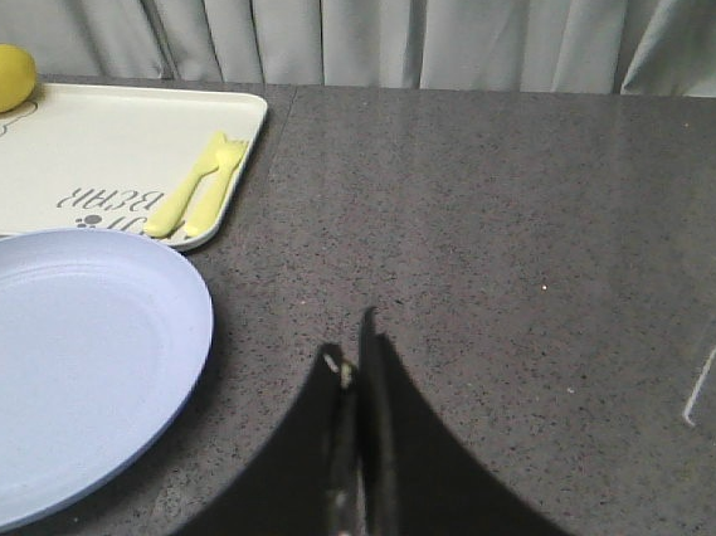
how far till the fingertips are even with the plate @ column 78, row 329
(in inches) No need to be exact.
10 inches.
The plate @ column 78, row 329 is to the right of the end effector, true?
No.
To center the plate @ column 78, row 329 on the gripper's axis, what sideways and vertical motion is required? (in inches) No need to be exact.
Left: 7 inches and down: 6 inches.
